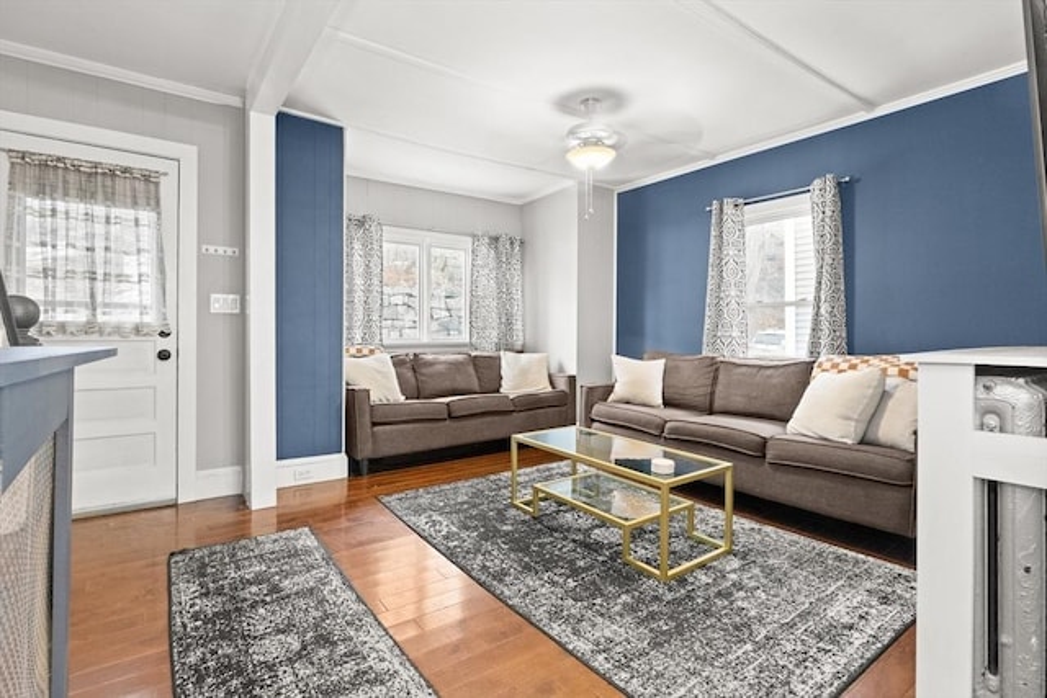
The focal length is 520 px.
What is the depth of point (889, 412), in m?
2.686
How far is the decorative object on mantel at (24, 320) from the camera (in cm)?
100.0
